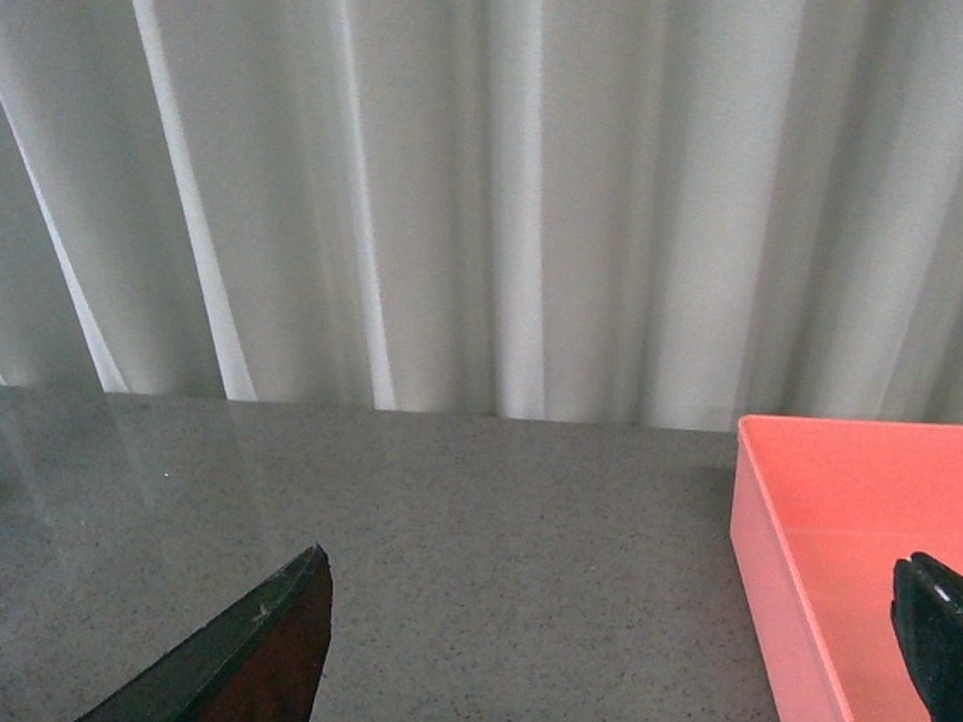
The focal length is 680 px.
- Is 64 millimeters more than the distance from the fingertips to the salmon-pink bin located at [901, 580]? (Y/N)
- Y
